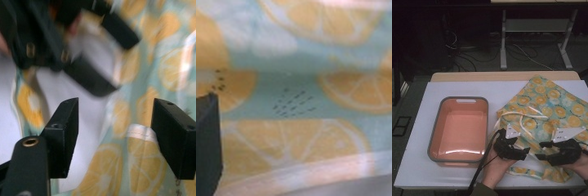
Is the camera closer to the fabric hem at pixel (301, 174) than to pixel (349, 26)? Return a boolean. true
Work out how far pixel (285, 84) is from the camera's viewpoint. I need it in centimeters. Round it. 13 cm
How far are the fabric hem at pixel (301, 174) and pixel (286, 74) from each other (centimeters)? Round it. 4 cm
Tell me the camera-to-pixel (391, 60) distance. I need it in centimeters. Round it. 14 cm
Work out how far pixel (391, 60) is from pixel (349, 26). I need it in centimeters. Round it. 2 cm
